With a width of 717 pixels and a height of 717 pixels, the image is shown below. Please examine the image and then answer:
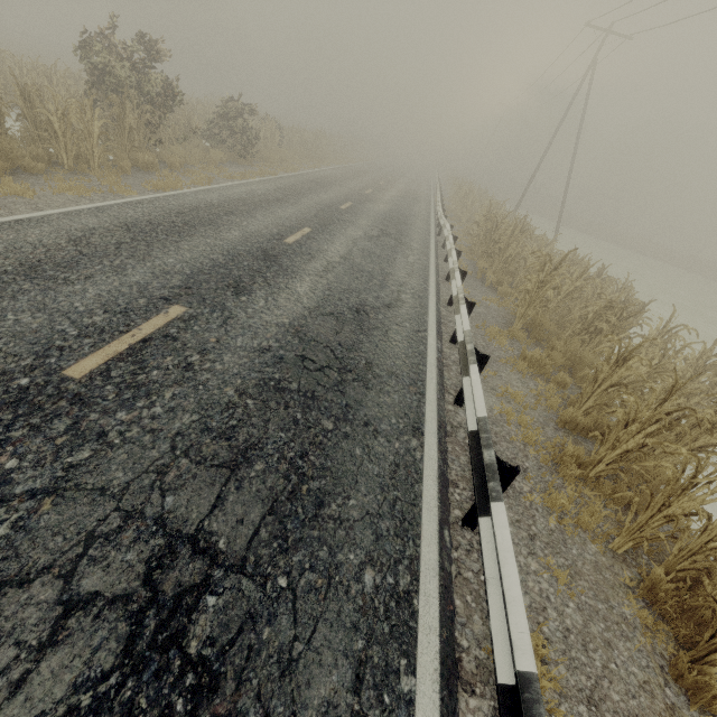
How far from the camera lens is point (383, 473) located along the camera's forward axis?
3.60 m

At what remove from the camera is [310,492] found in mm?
3148

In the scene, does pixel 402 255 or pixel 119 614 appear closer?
pixel 119 614

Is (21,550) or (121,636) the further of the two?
(21,550)

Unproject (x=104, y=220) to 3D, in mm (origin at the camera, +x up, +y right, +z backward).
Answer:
(2585, -4742, -6699)

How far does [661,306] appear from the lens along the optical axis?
2098cm

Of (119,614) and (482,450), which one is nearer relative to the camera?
(119,614)

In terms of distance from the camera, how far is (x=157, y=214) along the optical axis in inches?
302

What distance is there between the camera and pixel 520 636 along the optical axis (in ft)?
6.25

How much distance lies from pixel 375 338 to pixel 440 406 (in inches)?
61.4

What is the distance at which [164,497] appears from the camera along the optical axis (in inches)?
106

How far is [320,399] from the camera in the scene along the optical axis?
165 inches

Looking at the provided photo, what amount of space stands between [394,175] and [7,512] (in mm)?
34639

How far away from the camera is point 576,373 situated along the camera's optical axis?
734 centimetres

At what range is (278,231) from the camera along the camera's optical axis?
29.1 feet

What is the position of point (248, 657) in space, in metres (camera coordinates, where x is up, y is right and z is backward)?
(-1.76, -0.65, -2.12)

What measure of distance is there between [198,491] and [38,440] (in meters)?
1.28

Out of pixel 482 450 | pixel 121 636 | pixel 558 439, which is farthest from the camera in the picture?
pixel 558 439

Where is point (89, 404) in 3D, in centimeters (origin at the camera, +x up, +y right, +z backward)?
(-41, -238, -317)

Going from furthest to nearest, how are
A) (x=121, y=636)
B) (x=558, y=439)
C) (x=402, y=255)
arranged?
(x=402, y=255) > (x=558, y=439) > (x=121, y=636)

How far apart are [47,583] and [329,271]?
6.47 m
